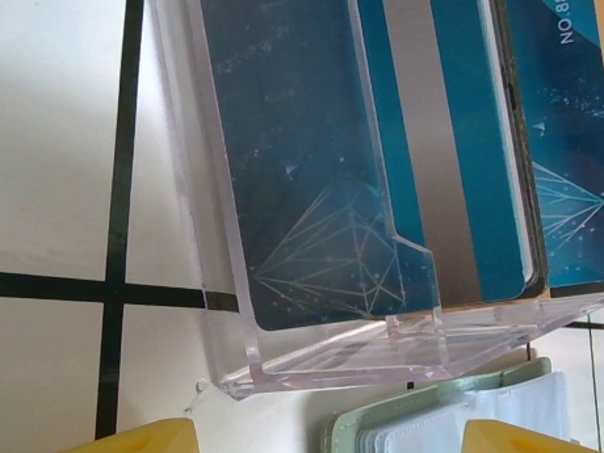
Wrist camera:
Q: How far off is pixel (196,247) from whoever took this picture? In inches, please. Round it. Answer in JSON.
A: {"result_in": 4}
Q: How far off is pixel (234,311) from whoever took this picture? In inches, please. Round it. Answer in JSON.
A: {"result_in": 5}
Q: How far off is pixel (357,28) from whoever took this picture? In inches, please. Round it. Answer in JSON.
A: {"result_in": 4}
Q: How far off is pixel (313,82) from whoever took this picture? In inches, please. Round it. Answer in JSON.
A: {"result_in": 4}
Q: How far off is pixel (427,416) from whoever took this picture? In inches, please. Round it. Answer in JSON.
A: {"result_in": 6}
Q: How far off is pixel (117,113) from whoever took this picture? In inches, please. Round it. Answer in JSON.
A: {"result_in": 4}
